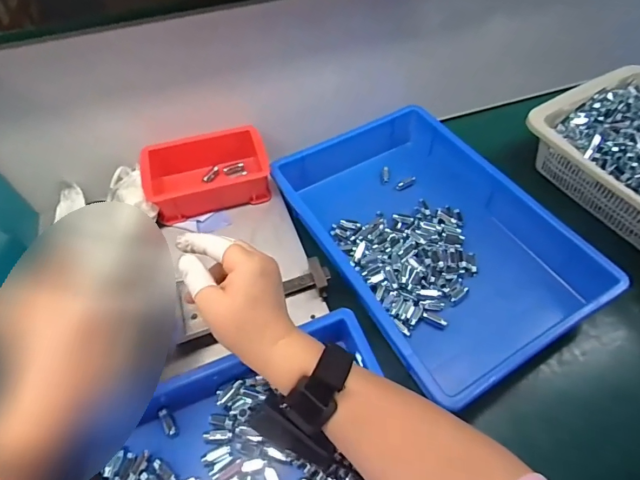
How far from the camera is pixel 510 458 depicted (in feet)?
0.956

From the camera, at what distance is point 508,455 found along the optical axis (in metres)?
0.295

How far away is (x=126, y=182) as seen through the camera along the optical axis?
0.521 m

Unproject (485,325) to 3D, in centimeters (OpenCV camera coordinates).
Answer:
(17.4, 9.0, 42.2)

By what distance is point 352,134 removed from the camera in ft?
1.896

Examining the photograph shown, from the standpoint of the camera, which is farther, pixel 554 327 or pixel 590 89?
pixel 590 89

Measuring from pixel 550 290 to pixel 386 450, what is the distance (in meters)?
0.262

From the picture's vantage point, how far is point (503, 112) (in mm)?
652

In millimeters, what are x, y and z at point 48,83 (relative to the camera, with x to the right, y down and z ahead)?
(-294, -170, 468)

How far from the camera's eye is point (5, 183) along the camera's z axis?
20.56 inches

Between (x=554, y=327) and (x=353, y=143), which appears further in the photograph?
(x=353, y=143)

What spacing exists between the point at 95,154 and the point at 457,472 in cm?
52.6

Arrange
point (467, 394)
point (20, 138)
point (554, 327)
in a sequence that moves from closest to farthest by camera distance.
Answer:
point (467, 394) → point (554, 327) → point (20, 138)

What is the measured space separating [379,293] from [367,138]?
0.240 metres

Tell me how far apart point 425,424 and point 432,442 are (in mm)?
13

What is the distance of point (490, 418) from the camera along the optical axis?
0.548m

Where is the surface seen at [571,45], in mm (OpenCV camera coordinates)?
(443, -342, 700)

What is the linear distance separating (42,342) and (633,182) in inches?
23.57

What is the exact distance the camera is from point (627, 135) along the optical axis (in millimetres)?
497

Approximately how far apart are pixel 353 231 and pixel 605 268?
280 millimetres

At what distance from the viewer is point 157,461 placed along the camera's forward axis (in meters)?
0.392

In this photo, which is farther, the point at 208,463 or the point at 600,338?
the point at 600,338

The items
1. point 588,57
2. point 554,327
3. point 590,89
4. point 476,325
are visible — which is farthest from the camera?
point 588,57
